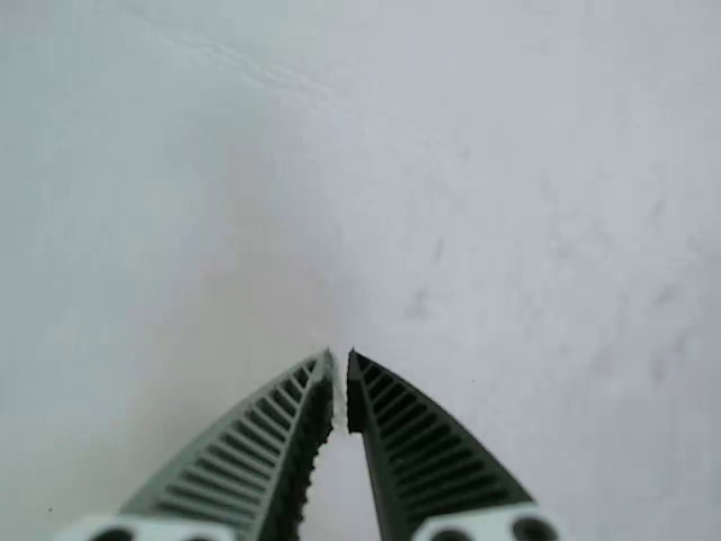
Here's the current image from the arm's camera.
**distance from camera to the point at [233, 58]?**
25.9 cm

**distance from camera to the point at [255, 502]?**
8.5 cm

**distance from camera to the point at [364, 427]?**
11.0 cm

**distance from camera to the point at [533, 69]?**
22.4 cm

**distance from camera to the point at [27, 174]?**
26.5 cm

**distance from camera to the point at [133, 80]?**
26.8 cm

